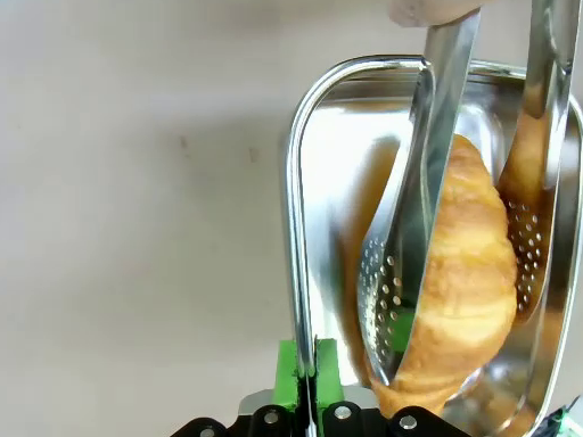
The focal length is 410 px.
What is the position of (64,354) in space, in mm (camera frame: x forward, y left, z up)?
(312, 201, -117)

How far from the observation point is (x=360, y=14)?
350 millimetres

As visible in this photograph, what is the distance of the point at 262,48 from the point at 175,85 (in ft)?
0.260

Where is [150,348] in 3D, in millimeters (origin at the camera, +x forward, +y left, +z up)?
(332, 123, -111)

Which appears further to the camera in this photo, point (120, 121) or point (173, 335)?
point (173, 335)

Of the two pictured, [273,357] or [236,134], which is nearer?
[236,134]

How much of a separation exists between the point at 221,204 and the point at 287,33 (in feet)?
0.520

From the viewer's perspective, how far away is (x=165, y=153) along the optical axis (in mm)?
322

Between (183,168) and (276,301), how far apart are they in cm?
13.7

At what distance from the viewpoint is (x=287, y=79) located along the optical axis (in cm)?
34.0

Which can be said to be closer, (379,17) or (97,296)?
(97,296)

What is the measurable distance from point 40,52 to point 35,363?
271 mm

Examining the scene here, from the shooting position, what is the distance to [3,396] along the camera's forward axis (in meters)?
0.298

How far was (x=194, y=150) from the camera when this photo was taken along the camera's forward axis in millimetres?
327

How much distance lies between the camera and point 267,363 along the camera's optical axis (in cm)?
35.9

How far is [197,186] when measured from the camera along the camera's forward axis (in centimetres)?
33.0

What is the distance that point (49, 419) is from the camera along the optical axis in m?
0.311

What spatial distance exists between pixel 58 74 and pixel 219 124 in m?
0.146

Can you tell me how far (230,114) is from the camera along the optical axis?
1.087ft

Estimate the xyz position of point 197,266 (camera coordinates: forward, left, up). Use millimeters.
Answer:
(336, 78, -40)

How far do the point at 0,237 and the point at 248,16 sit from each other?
0.283 meters
